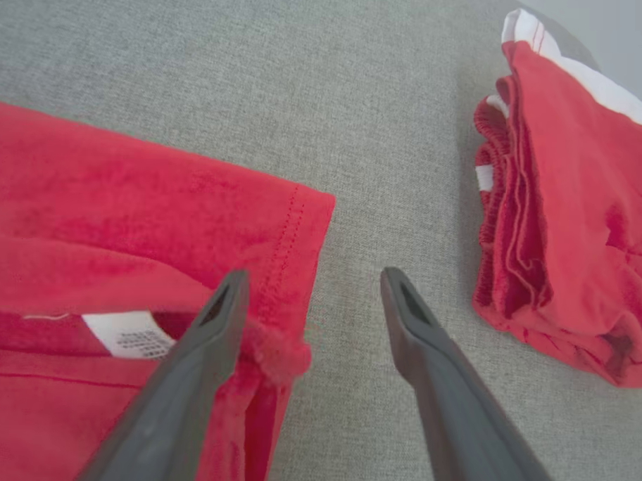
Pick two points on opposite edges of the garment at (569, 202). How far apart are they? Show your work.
True size ~ 17.4 cm
Opposite edges: (550, 35), (589, 370)
Size in pixels = sqrt((589 - 550)**2 + (370 - 35)**2) = 337 px
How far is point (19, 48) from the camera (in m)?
0.145
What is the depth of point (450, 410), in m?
0.067
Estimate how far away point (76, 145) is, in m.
0.137
